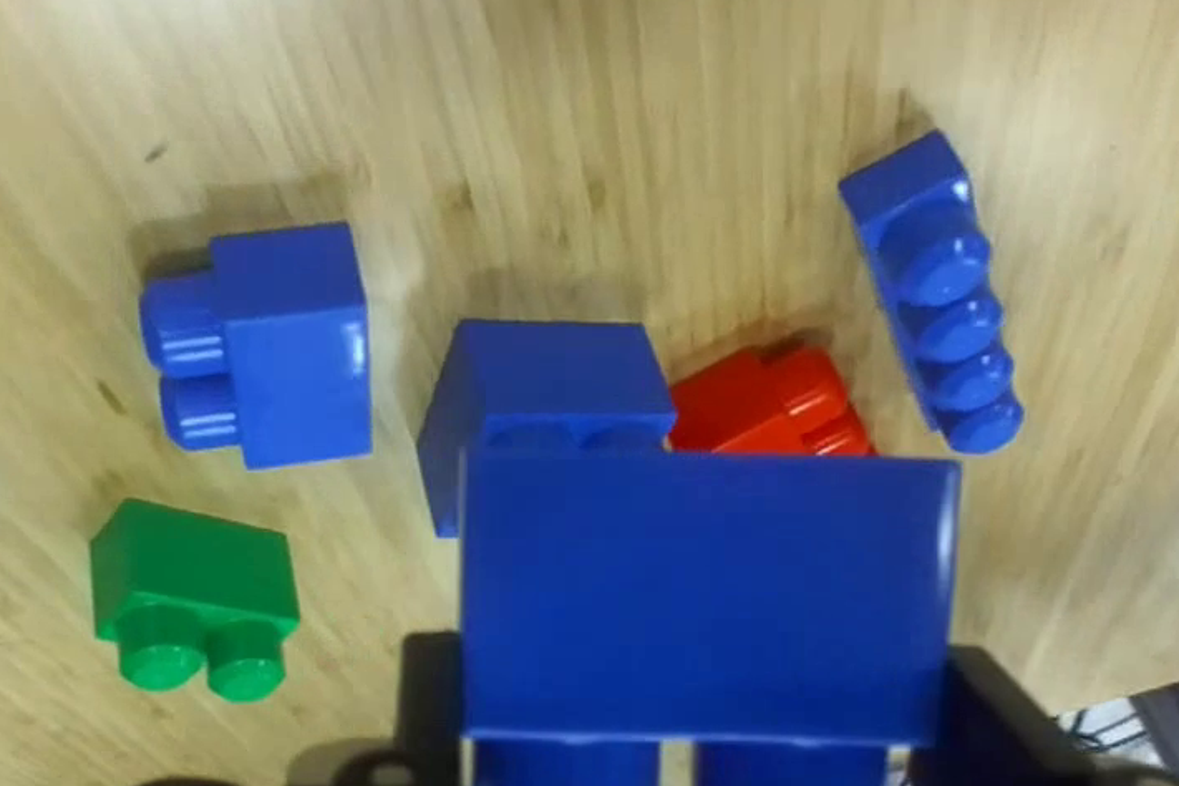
Pulling a string tight with the small blue block at pixel [708, 596] as the anchor and the small green brick at pixel [196, 577] as the far end, which way does it stretch in the image, left or right?
A) right B) left
B)
Would light from a torch held at the small green brick at pixel [196, 577] have to travel left or right across the picture to reach the small blue block at pixel [708, 596]?
A) right B) left
A)
